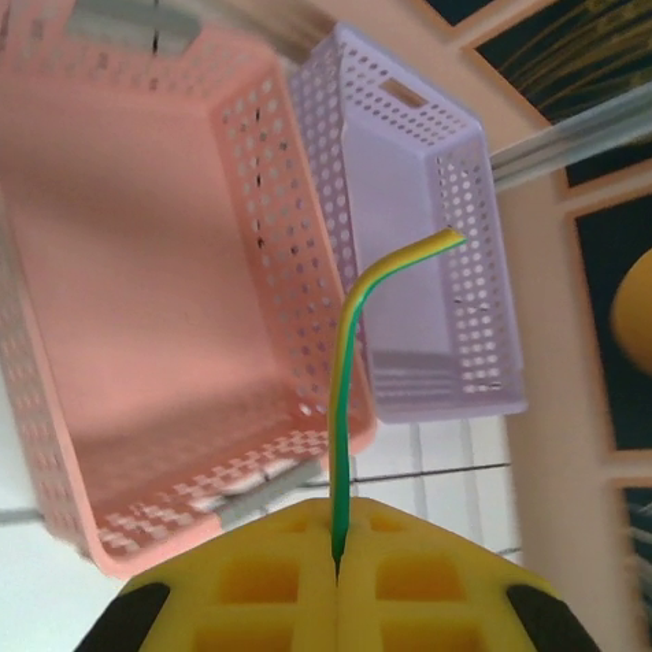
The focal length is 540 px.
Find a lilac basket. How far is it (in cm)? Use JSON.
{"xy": [400, 159], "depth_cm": 63.2}
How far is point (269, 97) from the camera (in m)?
0.39
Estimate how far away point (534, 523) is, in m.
0.70
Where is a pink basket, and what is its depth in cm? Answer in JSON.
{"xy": [141, 210], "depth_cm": 37.3}
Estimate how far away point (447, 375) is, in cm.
61.3
